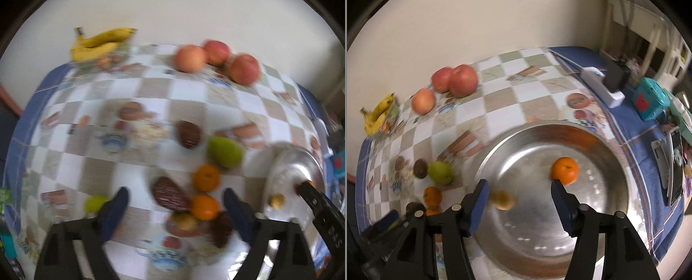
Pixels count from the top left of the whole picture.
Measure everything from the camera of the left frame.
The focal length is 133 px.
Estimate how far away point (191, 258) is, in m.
0.144
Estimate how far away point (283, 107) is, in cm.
23.0
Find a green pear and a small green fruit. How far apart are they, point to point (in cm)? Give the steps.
Green pear: pixel (224, 152), depth: about 16.7 cm
Small green fruit: pixel (95, 203), depth: about 13.8 cm
Offset in the image plane: about 18.0 cm
Depth offset = 16.7 - 13.8 = 2.9 cm
Distance = sqrt(offset in the image plane^2 + depth offset^2) = sqrt(18.0^2 + 2.9^2) = 18.2 cm
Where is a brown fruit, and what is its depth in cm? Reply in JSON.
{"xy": [170, 194], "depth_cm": 15.1}
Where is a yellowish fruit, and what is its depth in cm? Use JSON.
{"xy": [183, 222], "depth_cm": 15.1}
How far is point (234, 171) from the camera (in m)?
0.190
